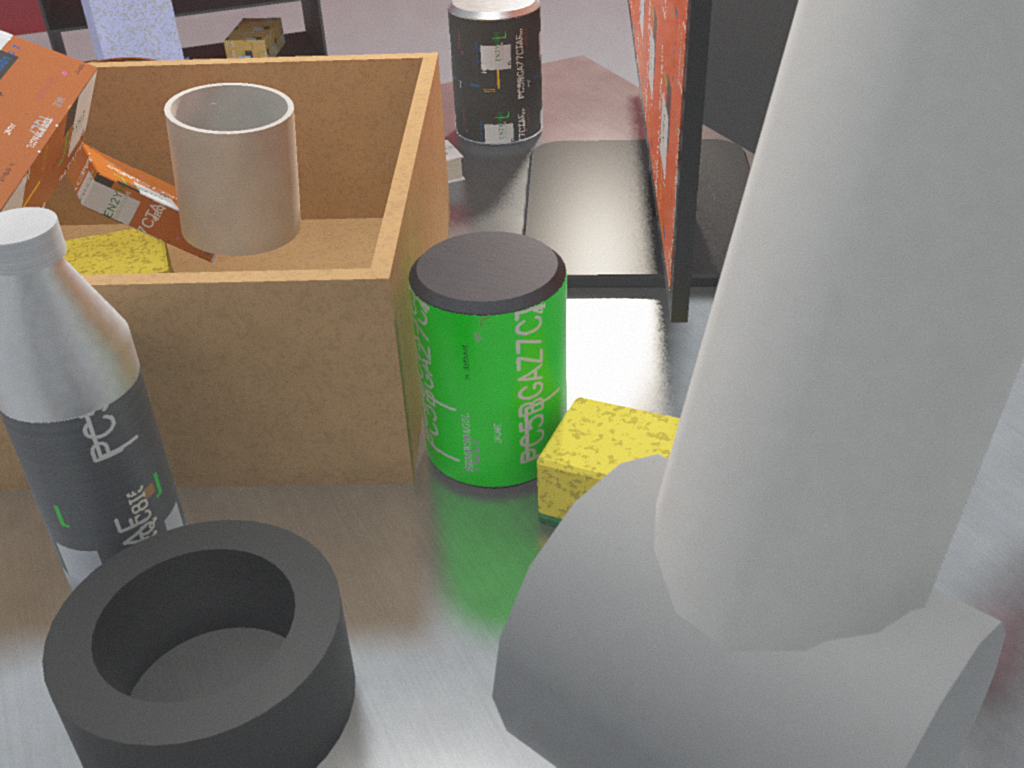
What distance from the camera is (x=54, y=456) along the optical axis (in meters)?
0.420

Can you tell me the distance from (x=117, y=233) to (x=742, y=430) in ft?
1.863

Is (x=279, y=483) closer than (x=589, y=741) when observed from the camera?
No

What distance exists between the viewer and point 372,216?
767mm

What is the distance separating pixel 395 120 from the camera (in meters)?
0.723

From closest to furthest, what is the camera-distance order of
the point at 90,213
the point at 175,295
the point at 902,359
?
the point at 902,359, the point at 175,295, the point at 90,213

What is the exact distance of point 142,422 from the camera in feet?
1.439

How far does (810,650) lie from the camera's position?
21.7 centimetres

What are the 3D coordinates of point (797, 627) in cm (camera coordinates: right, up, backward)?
(5.9, -5.0, -21.7)

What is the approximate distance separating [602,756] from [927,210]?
137 millimetres

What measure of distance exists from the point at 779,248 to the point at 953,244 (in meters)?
0.032

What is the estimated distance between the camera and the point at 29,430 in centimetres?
41.3

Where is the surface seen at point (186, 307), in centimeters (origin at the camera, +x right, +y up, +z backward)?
(-14.7, 3.4, -47.2)

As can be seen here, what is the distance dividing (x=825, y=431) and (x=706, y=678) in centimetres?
5.9

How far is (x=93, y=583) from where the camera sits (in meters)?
0.418

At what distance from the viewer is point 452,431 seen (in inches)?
19.98

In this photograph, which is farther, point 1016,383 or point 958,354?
point 1016,383
